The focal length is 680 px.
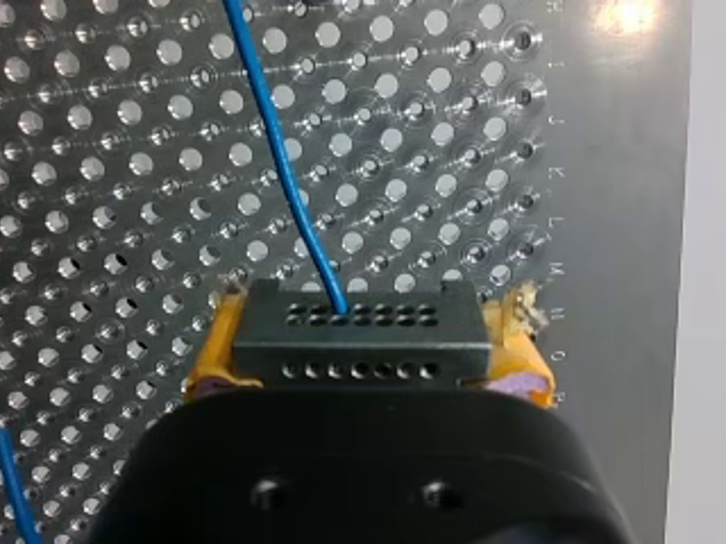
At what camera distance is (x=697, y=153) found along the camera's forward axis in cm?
27.4

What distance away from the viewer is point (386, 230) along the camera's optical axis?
0.918 ft

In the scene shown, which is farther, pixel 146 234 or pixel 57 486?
pixel 57 486

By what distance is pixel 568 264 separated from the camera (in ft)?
0.928

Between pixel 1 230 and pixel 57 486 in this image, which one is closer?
pixel 1 230

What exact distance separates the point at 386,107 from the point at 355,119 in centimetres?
1.3

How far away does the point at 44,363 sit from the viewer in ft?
0.999

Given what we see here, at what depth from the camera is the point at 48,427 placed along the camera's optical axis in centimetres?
31.6

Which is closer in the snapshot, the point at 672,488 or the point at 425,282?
the point at 425,282

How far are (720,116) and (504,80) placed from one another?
8.8 centimetres

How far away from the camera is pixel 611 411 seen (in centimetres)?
30.5

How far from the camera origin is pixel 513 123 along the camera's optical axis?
26.5cm

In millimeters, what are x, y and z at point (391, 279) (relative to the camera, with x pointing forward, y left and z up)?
(288, -12, -3)

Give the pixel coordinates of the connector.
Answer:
(355, 334)

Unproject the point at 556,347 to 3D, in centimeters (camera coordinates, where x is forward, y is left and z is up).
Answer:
(29.6, -8.4, -3.3)

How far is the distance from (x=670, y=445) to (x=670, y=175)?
0.126 meters

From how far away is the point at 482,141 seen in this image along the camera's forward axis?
0.267 m

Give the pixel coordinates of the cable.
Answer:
(293, 193)

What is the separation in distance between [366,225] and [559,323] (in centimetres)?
9.3
